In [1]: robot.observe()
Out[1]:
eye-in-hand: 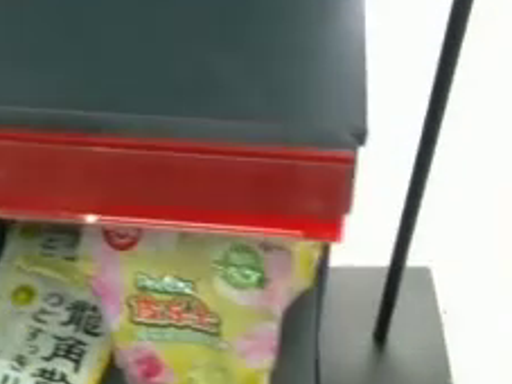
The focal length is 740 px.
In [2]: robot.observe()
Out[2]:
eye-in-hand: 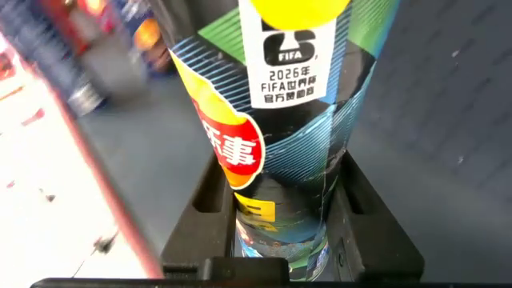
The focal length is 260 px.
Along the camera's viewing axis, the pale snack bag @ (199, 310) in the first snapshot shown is 0.58 metres out.
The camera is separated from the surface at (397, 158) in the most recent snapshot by 0.32 metres.
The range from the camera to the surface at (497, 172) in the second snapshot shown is 0.26 metres.
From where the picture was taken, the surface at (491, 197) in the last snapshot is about 0.28 metres away.
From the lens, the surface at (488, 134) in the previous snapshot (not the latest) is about 1.41 metres away.
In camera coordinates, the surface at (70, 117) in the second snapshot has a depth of 0.43 metres.
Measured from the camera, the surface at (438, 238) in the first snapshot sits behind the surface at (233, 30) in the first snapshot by 1.04 metres.
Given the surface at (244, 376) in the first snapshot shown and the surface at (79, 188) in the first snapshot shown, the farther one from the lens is the surface at (244, 376) in the first snapshot shown.
